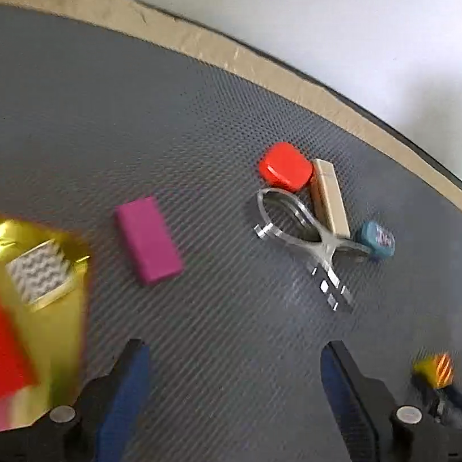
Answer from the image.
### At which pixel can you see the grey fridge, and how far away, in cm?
I don't see the grey fridge anywhere in the frame.

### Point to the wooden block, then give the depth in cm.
x=330, y=198, 30.5 centimetres

